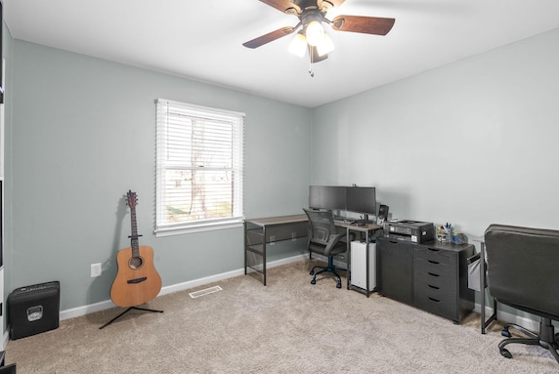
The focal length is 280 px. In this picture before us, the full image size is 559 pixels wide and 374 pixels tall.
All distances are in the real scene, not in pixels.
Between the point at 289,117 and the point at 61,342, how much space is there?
146 inches

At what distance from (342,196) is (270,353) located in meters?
2.20

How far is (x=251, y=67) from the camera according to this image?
3061 mm

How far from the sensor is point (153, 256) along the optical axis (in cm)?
308

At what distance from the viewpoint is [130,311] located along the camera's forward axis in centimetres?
276

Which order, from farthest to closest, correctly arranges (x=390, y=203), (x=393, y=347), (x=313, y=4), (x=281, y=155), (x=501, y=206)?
(x=281, y=155), (x=390, y=203), (x=501, y=206), (x=393, y=347), (x=313, y=4)

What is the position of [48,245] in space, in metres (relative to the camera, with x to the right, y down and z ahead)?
(-2.11, 0.54, 2.60)

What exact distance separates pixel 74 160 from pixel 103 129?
1.31 feet

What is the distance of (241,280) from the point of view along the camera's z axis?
11.8ft

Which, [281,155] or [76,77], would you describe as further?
[281,155]

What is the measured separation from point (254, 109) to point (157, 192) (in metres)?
1.75

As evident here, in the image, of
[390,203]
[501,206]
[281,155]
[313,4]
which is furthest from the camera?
[281,155]

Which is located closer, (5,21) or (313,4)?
(313,4)

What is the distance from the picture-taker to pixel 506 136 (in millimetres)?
2532

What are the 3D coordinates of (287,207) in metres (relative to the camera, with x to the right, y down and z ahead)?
(0.14, 0.33, 4.38)

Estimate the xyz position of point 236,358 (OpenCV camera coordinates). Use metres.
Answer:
(-0.31, 1.26, 2.02)

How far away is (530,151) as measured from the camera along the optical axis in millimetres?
2395

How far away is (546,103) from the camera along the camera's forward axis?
2313 millimetres

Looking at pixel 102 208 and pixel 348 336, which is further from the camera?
pixel 102 208

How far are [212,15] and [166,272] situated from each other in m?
2.65

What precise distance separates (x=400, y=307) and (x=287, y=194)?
2.22 m

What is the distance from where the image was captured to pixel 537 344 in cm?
198

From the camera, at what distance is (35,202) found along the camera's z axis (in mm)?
2548
